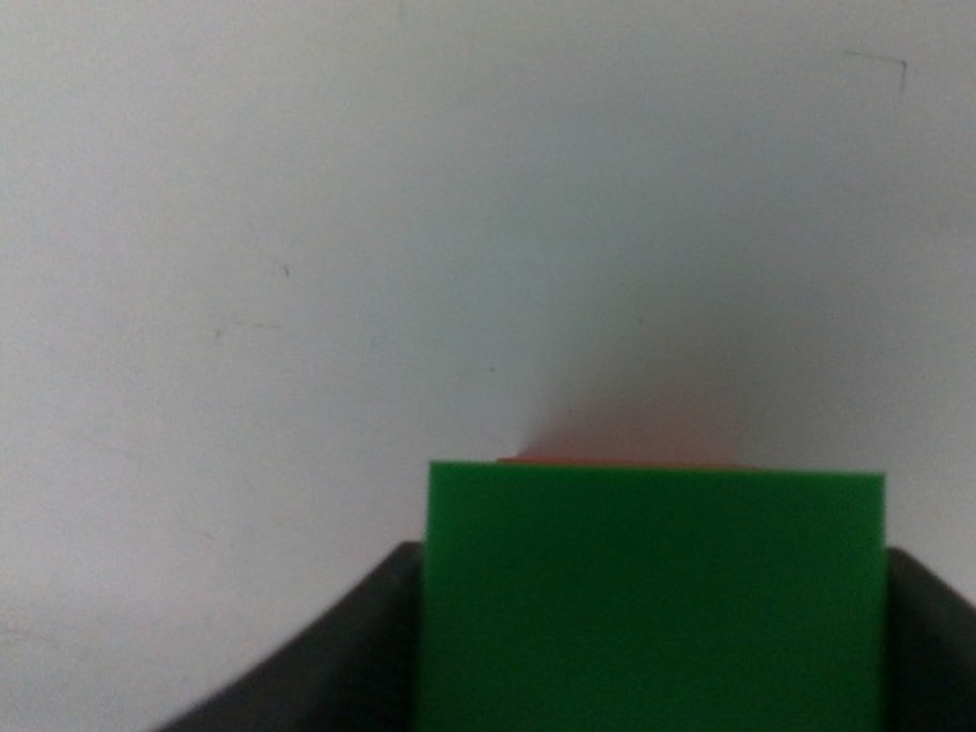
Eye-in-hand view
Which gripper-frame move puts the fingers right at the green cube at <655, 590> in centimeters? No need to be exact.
0 centimetres right; 2 centimetres up; 2 centimetres back.
